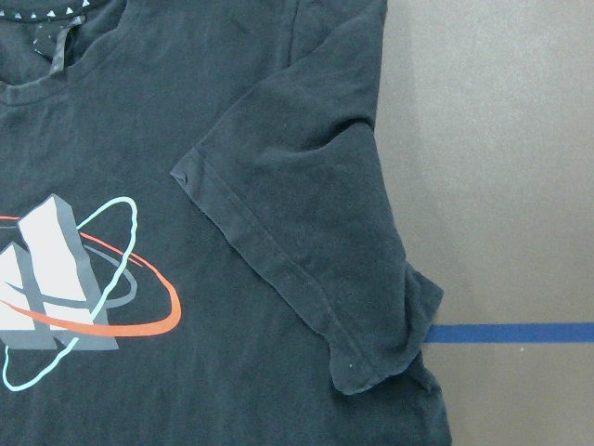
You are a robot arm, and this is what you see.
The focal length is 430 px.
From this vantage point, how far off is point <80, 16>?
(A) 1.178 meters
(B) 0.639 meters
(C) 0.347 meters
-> C
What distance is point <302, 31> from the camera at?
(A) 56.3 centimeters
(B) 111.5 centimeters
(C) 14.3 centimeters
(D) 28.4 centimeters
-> D
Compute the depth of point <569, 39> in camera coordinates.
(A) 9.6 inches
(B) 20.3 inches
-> A
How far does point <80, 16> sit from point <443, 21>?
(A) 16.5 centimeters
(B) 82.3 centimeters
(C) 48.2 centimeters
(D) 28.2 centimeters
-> D
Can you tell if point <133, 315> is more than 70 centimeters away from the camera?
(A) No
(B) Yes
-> A
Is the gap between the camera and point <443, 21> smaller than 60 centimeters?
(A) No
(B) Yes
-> B
